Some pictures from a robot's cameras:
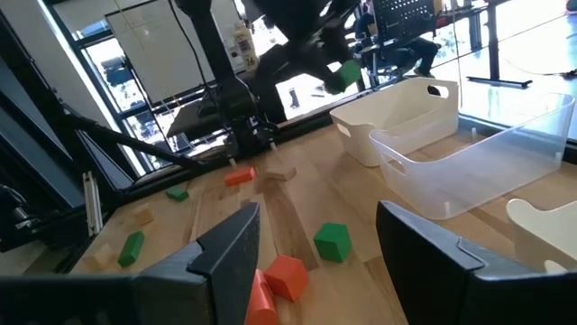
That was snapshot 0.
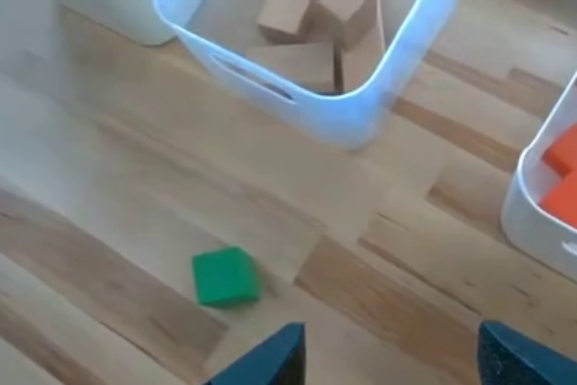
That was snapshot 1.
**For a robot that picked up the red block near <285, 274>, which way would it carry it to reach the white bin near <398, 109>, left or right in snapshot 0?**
right

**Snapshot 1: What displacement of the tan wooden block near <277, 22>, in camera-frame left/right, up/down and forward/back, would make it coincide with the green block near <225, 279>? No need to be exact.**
left 23 mm, then down 176 mm, then back 48 mm

